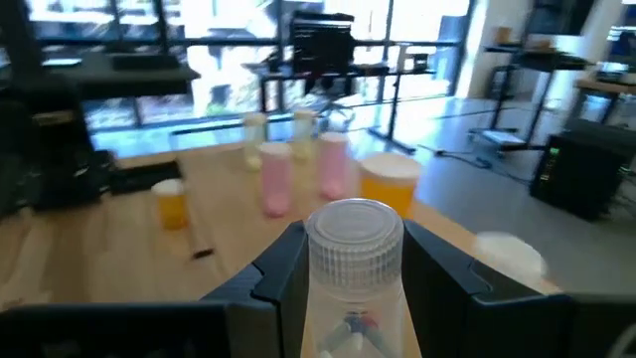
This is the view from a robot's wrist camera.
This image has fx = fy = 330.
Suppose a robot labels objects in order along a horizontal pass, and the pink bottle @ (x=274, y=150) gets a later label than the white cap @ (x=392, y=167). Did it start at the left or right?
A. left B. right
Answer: B.
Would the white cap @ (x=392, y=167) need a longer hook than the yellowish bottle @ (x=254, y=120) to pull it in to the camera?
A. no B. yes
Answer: A.
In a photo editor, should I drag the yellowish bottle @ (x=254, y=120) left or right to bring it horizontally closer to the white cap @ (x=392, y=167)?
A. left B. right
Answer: B.
